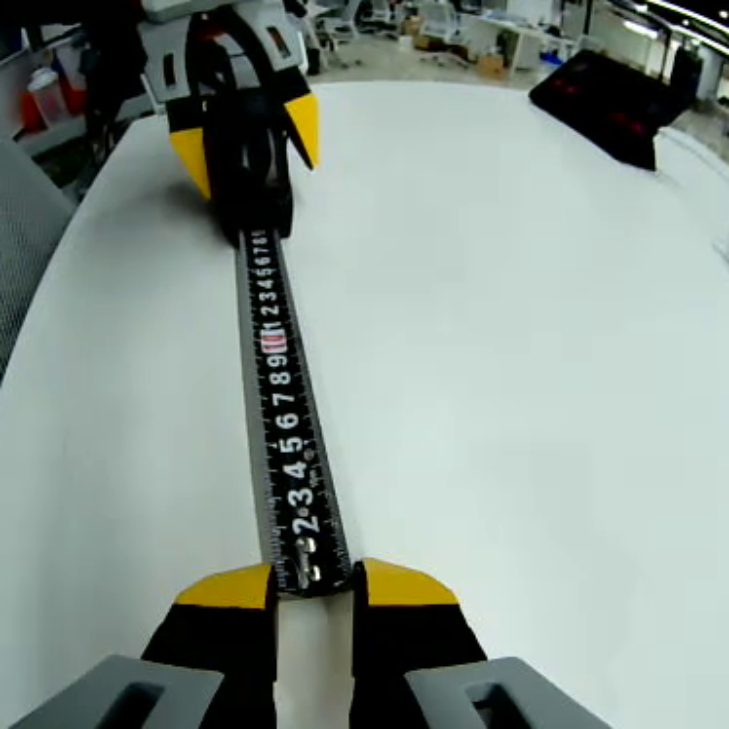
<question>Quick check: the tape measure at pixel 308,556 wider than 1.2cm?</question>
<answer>Yes</answer>
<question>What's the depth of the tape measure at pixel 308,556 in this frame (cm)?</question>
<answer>11.9cm</answer>
